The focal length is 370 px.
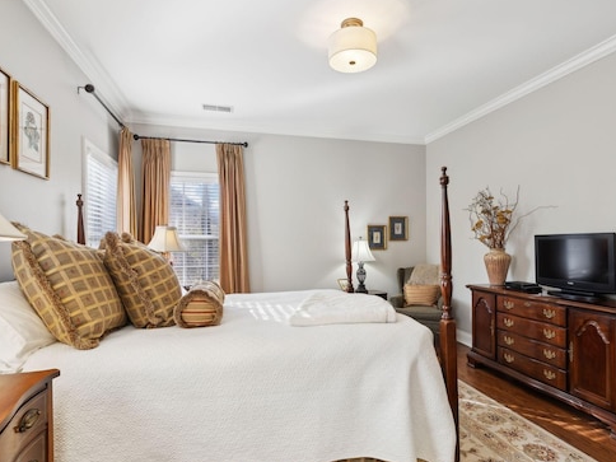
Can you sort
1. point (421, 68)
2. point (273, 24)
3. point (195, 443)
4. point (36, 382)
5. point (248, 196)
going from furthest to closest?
point (248, 196)
point (421, 68)
point (273, 24)
point (195, 443)
point (36, 382)

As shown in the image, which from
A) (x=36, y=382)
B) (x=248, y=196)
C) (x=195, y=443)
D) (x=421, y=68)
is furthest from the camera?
(x=248, y=196)

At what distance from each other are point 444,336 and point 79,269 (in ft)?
5.75

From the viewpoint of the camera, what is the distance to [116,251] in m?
1.92

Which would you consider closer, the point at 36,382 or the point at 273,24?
the point at 36,382

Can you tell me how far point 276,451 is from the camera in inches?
61.8

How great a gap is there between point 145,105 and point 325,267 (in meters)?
2.78

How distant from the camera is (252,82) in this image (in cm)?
348

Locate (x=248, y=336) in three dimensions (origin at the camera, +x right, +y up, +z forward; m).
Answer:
(-0.27, -0.49, 1.70)

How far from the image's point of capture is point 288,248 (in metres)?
4.71

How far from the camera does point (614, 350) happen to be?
7.30 ft

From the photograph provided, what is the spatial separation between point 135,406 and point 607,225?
3.35m

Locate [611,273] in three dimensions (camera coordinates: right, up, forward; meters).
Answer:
(2.12, -0.29, 2.46)

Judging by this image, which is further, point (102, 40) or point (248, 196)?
point (248, 196)

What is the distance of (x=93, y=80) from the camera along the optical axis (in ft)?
10.8

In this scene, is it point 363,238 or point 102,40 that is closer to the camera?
point 102,40

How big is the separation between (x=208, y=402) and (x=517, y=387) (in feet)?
9.05

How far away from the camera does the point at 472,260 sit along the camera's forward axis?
427cm

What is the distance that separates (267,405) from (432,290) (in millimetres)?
3238

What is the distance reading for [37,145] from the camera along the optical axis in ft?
7.84

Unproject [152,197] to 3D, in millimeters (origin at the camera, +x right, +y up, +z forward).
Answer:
(-1763, 370, 4298)

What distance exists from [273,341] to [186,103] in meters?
3.20

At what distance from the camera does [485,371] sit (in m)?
3.45
